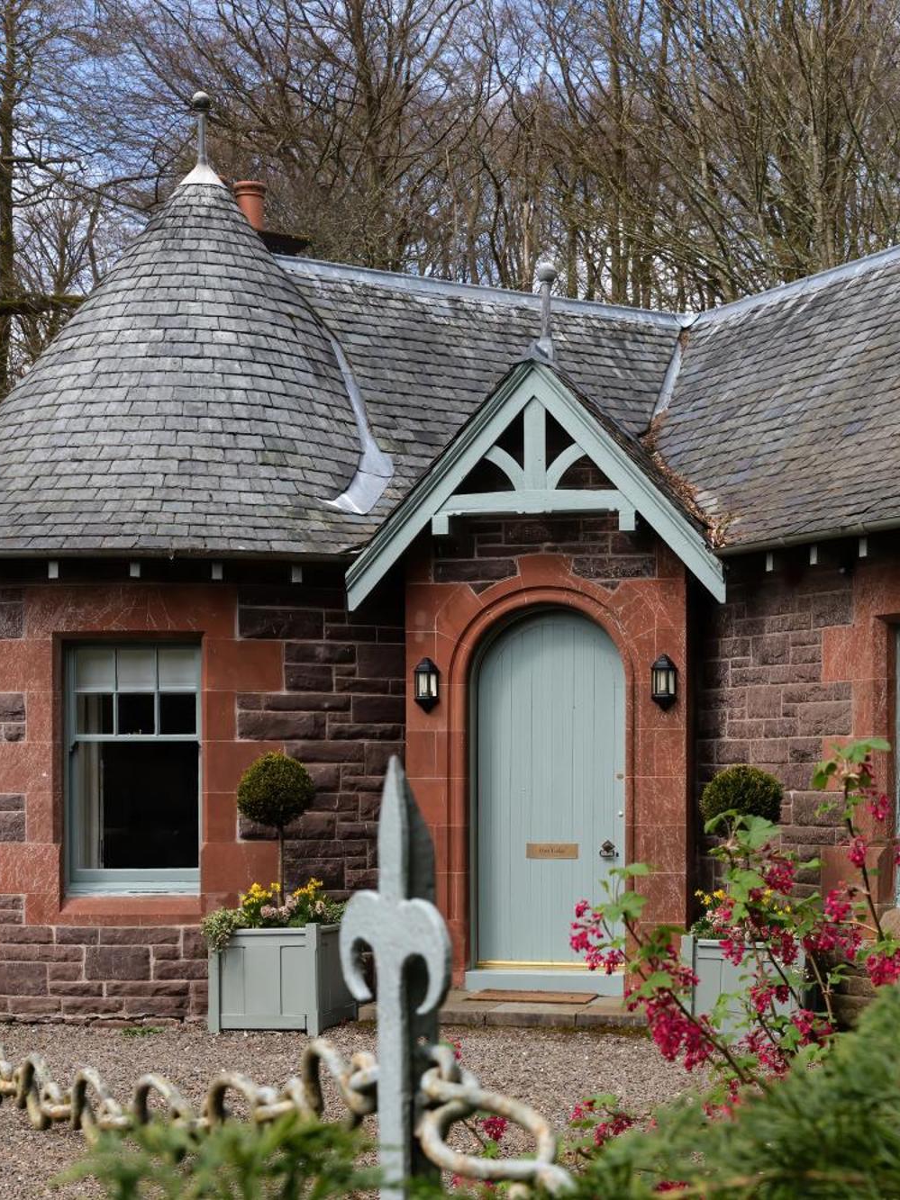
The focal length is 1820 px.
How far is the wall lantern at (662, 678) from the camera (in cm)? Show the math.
Opposite edges: (664, 653), (664, 711)
Physical span ≈ 36.9 cm
Span in pixels = 711 − 653 = 58 px
Depth = focal length × physical span / span in pixels = 1820 × 36.9 / 58 = 1157.9 cm
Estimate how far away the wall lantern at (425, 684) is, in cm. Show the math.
Opposite edges: (426, 656), (427, 711)
Physical span ≈ 37.2 cm
Span in pixels = √((427 − 426)² + (711 − 656)²) = 55 px
Depth = focal length × physical span / span in pixels = 1820 × 37.2 / 55 = 1231.0 cm
